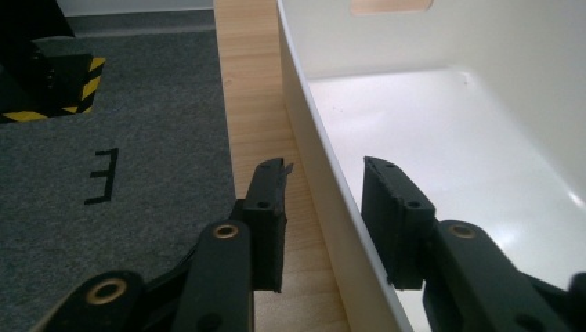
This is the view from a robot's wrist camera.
Q1. Can you see whether the spot at (x=234, y=123) or the spot at (x=87, y=90) is farther from the camera?
A1. the spot at (x=87, y=90)

Q2. Let me know the depth of the spot at (x=372, y=122). Give it in millimeters.
A2. 241 millimetres

Q3. Determine whether the spot at (x=358, y=280) is positioned farther from the camera than the spot at (x=336, y=122). Yes or no?
A3. no

Q4. Distance of the spot at (x=42, y=130) from the lens? Give it in millimeters.
A4. 986 millimetres

Q5. What's the camera depth reading for the spot at (x=499, y=204)? Give it in millimeters.
A5. 202 millimetres

Q6. How much is the distance from the spot at (x=372, y=122) to the spot at (x=499, y=204)? Give it in millimeters.
A6. 105 millimetres

